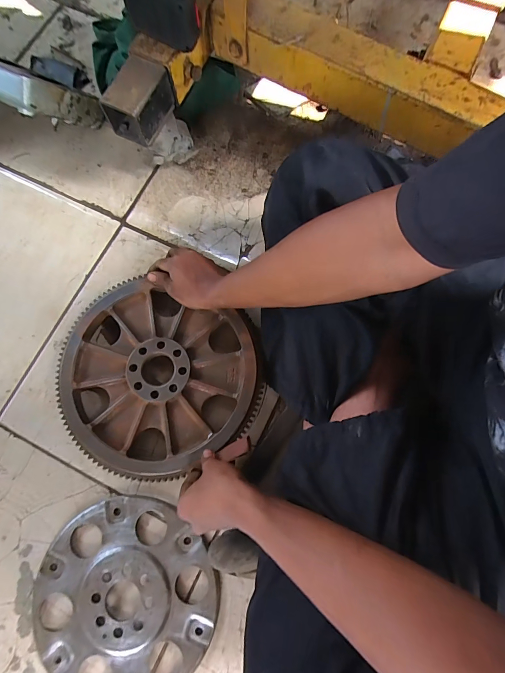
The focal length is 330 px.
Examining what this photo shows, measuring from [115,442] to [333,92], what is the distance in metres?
0.62

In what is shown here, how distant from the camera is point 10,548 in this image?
495 millimetres

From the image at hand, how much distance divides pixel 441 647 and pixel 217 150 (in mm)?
742

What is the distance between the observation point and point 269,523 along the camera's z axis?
313 mm

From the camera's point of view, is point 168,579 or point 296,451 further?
point 168,579

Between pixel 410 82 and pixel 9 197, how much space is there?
0.71m

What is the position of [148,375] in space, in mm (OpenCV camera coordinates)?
(-172, 64, 544)

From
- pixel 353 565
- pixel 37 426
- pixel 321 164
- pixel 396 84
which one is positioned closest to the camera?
pixel 353 565

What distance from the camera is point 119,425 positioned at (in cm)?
49.6

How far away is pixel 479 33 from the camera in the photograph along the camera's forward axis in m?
0.47

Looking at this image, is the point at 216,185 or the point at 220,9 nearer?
the point at 220,9

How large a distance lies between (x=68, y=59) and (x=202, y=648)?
1.06 meters

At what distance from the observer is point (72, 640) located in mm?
462

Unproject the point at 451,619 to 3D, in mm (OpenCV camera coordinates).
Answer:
(140, 199, 230)

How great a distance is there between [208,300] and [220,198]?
26.3 cm

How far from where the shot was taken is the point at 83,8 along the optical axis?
0.72 m

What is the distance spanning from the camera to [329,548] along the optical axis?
11.26 inches

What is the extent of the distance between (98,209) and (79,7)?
49.5cm

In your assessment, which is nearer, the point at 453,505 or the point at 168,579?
the point at 453,505

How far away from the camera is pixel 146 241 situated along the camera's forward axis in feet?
1.97

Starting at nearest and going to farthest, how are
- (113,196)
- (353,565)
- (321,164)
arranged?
1. (353,565)
2. (321,164)
3. (113,196)

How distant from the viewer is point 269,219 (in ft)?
1.51

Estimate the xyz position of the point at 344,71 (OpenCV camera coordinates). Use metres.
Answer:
(0.131, -0.379, 0.468)
